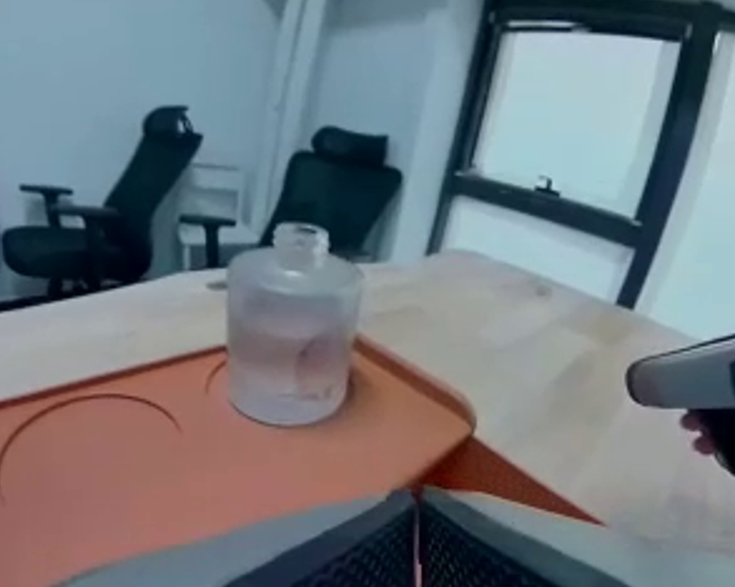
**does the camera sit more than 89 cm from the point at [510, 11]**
Yes.

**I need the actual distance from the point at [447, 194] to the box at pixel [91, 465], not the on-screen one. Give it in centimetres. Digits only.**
172.0

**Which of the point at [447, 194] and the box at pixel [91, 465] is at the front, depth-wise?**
box at pixel [91, 465]

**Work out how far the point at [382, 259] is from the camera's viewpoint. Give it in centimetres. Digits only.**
166.2

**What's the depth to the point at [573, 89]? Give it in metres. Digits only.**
1.292

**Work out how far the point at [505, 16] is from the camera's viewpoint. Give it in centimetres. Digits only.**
137.5

